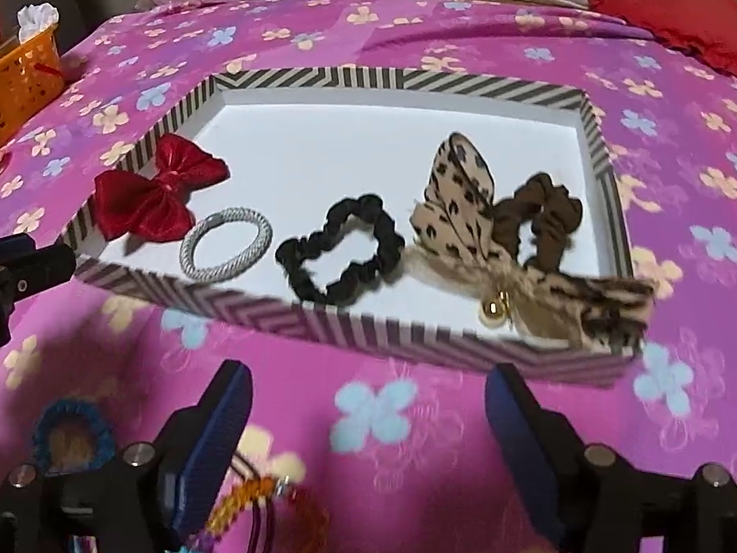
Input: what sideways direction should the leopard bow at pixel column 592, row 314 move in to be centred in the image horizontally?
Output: left
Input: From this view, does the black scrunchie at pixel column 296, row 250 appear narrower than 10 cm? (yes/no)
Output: yes
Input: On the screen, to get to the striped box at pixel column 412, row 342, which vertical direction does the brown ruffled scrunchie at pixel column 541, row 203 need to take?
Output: down
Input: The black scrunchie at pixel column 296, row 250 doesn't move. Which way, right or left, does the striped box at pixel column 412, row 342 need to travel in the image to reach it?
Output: left
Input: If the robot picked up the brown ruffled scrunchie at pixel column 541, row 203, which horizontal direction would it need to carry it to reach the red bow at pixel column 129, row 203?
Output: left
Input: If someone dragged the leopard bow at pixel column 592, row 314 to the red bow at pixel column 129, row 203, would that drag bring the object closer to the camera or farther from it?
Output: farther
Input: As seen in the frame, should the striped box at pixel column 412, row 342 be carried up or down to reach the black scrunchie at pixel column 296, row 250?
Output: up
